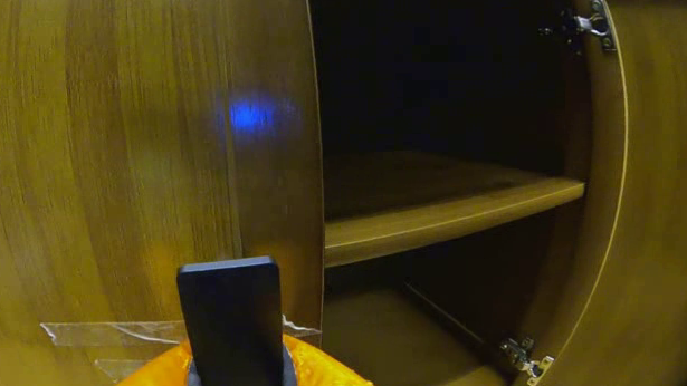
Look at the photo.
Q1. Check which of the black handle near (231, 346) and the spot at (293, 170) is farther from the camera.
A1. the spot at (293, 170)

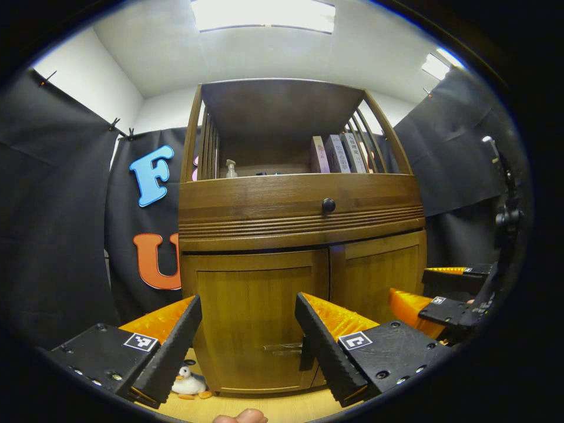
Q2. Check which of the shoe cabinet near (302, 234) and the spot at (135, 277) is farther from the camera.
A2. the spot at (135, 277)

